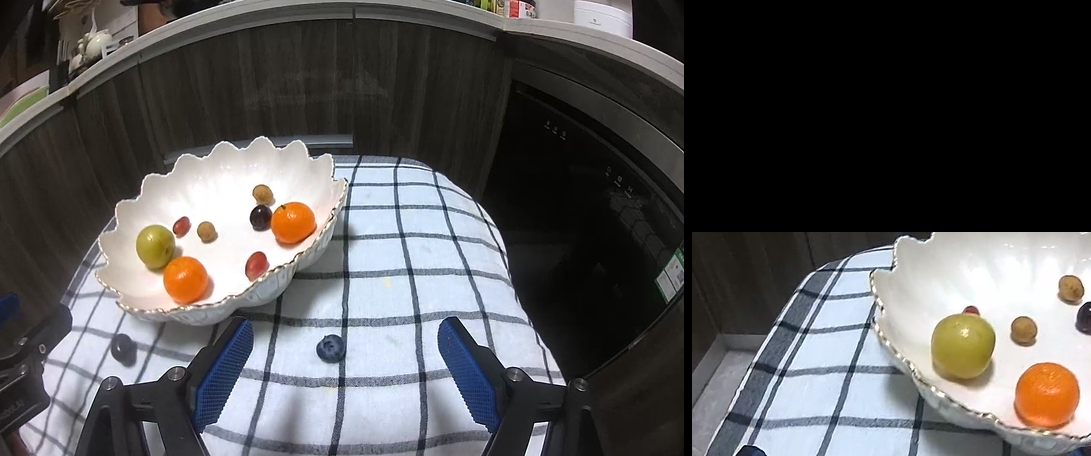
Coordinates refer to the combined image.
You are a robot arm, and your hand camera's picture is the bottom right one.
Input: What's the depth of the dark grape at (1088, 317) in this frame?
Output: From the lens, the dark grape at (1088, 317) is about 29 centimetres away.
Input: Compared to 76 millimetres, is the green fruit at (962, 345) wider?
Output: no
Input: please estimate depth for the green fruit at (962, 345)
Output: Looking through the camera, the green fruit at (962, 345) is about 25 centimetres away.
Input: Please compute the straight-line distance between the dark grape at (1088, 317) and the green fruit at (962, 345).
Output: The green fruit at (962, 345) lies at a distance from the dark grape at (1088, 317) of about 13 centimetres.
